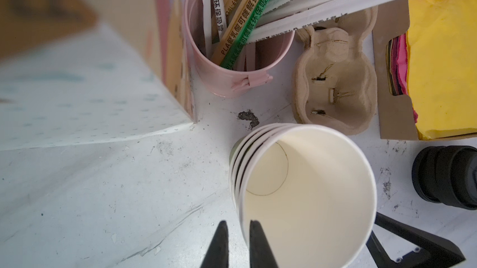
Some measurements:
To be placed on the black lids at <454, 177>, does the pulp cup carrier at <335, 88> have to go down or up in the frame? Down.
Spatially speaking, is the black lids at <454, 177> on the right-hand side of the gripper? Yes.
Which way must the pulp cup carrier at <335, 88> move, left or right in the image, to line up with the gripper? Left.
